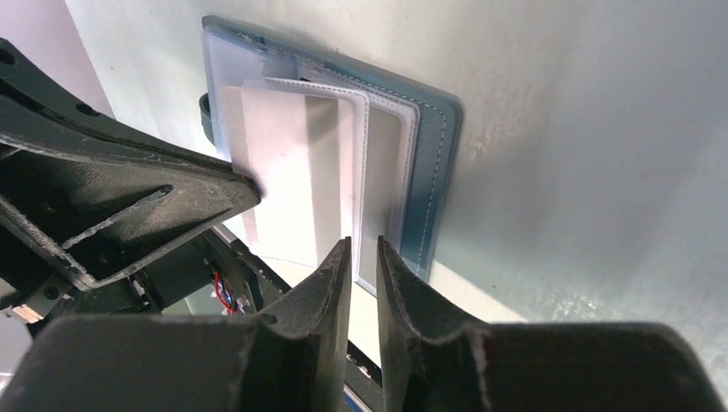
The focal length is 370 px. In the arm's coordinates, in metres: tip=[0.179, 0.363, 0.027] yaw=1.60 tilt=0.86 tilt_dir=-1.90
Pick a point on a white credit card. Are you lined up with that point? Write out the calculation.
White credit card: at (287, 164)
Spot straight below the gripper: (390, 230)
Error right in the image ≈ -0.038 m
Error up in the image ≈ 0.026 m
Image right, in the arm's axes = (cos(yaw), sin(yaw)) = (cos(1.60), sin(1.60)) = (-0.029, 1.000)
Image up, in the arm's axes = (-sin(yaw), cos(yaw)) = (-1.000, -0.029)
Move = error right × image right + error up × image up = -0.038 × (-0.029, 1.000) + 0.026 × (-1.000, -0.029) = (-0.025, -0.039) m
Goal = tip + move = (0.179, 0.363) + (-0.025, -0.039) = (0.154, 0.324) m
Length of the move = √((-0.025)² + (-0.039)²) = 0.046 m
Lined up (within 0.02 m)? 0.046 ≥ 0.02, so no
